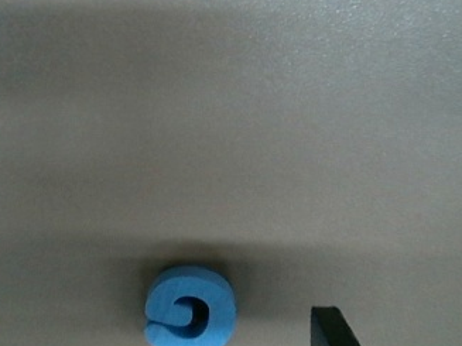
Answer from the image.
Q1. How far must I translate sideways so my jaws align with the small round blue letter at 192,311?
A1. Right 13 millimetres

Q2. Please report the distance between the lens and the small round blue letter at 192,311.
A2. 179 millimetres

